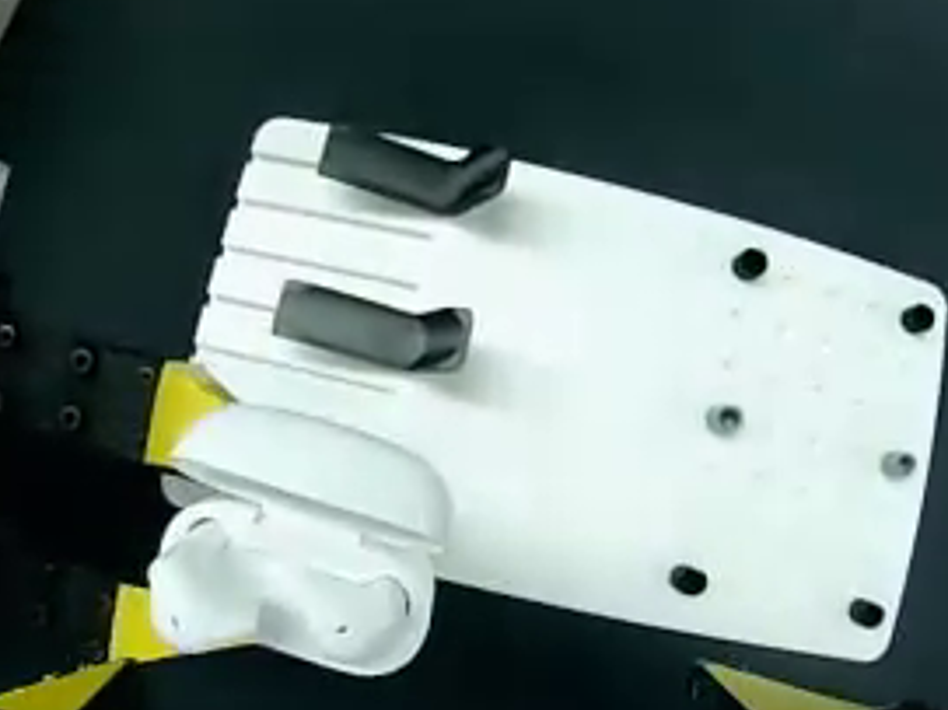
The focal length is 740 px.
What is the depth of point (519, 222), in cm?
27.1
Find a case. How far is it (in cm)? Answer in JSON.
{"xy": [302, 554], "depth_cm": 12.3}
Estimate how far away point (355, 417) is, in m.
0.270
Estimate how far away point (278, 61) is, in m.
0.293
